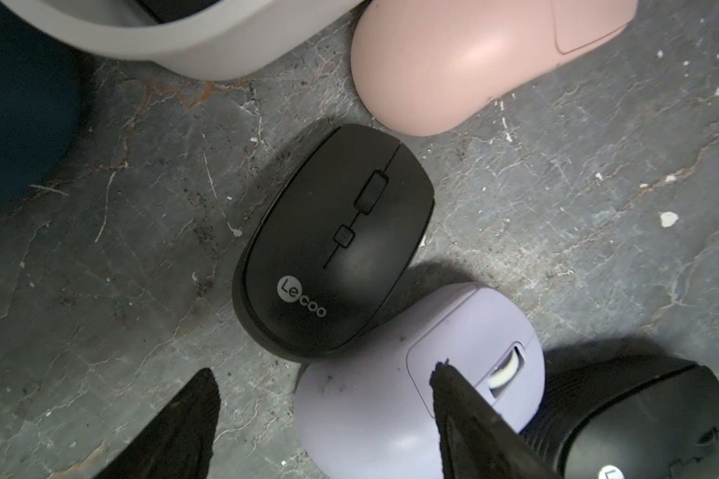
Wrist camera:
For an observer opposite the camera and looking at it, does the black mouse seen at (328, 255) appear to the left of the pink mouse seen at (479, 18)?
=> No.
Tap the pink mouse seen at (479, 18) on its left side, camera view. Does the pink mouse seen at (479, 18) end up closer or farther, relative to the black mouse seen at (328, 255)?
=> Farther.
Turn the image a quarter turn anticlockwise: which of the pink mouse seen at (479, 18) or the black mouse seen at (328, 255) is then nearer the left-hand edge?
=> The pink mouse.
